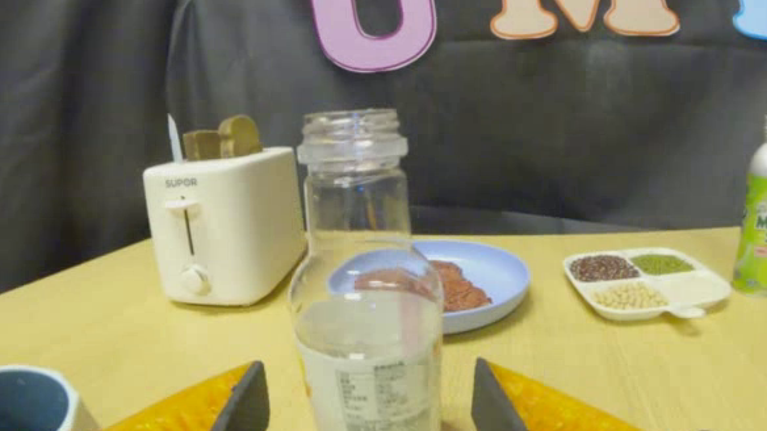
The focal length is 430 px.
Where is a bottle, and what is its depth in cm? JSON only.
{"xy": [367, 296], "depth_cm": 13.6}
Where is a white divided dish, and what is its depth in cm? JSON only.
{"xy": [687, 289], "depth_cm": 31.4}
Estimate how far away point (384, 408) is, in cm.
14.2
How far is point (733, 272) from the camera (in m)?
0.33
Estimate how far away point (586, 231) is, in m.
0.70
